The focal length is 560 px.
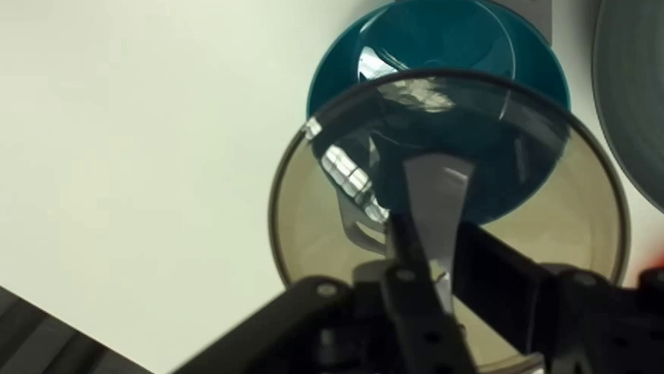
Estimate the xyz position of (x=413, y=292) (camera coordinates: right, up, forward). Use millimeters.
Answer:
(17, -22, 119)

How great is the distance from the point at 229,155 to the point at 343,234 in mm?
192

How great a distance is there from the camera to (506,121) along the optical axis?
0.584 ft

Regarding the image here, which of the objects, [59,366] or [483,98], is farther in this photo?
[59,366]

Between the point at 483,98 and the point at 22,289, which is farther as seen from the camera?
the point at 22,289

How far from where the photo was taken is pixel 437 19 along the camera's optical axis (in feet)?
0.724

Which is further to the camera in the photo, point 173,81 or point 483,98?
point 173,81

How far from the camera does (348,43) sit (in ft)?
0.766

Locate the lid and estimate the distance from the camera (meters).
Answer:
(305, 233), 0.196 meters

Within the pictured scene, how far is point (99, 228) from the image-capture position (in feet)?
1.378

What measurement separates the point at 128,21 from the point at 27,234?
0.203 m

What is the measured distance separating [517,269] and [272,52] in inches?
9.25

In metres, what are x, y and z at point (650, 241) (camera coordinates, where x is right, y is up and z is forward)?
(0.194, -0.033, 0.342)

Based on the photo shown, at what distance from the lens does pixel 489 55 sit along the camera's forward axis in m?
0.224

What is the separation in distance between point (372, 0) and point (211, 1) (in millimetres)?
93

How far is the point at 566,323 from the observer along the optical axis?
10.7 centimetres

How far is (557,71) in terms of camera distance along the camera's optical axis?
0.727 ft

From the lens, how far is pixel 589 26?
294 millimetres
